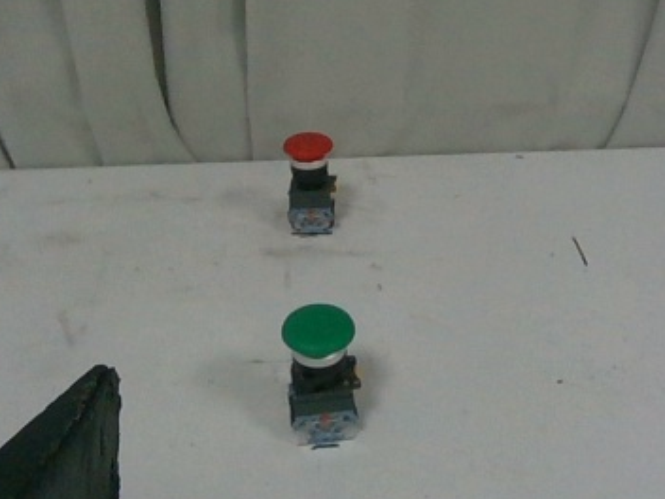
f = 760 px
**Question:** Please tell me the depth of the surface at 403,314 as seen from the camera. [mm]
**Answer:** 517 millimetres or so.

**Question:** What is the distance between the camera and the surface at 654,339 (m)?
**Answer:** Around 0.488 metres.

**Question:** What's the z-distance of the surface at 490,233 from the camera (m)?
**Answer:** I'd estimate 0.594 metres.

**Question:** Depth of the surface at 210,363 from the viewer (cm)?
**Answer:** Around 48.3 centimetres.

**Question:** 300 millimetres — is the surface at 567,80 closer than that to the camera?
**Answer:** no

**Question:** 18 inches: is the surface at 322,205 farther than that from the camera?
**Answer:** yes

